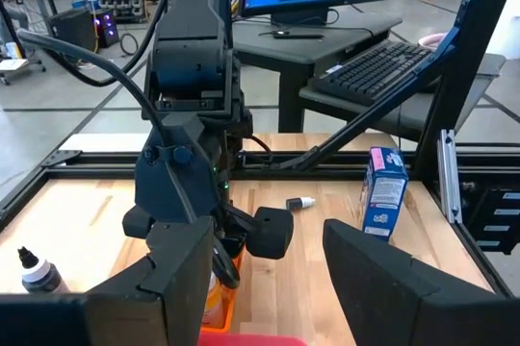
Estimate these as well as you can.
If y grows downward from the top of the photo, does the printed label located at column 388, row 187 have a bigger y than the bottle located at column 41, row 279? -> no
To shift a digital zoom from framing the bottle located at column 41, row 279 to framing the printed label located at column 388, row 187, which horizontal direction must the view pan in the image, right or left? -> right
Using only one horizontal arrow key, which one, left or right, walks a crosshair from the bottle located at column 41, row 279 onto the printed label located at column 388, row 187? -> right
